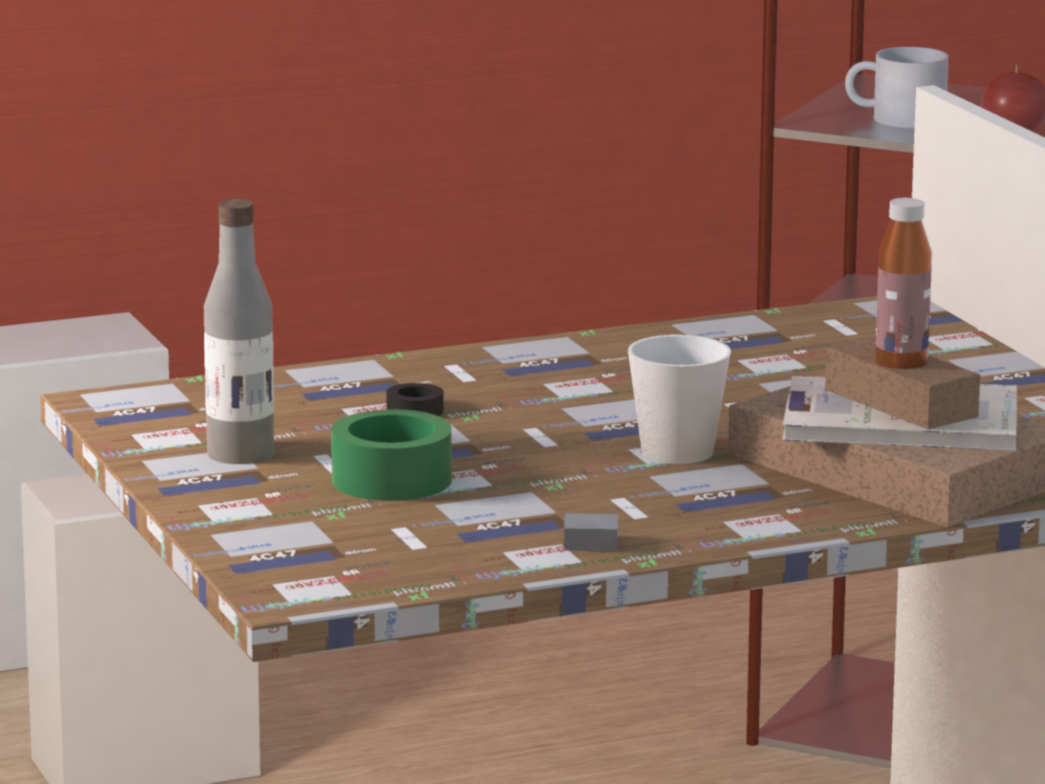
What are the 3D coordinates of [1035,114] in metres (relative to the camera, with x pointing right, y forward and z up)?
(0.619, 4.633, 0.335)

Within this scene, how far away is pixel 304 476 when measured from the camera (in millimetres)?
3372

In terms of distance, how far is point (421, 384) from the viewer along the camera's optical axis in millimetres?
3559

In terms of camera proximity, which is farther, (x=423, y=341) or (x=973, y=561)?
(x=423, y=341)

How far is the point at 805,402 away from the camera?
3377mm

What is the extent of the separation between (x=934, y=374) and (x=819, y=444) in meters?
0.118

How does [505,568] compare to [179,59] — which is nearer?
[505,568]

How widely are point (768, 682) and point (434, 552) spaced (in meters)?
2.014

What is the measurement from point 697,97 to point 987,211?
2.209 meters

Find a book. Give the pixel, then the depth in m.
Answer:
(879, 428), 3.311 m

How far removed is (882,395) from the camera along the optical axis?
10.980 feet

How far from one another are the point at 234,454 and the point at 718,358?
440mm

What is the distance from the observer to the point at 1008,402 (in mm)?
3377

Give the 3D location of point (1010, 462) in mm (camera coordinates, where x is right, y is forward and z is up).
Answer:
(419, 3295, -60)

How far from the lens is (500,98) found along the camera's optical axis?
5.819m

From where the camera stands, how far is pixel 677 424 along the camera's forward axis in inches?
133.53

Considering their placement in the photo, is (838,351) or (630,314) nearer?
(838,351)

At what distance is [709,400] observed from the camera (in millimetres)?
3391
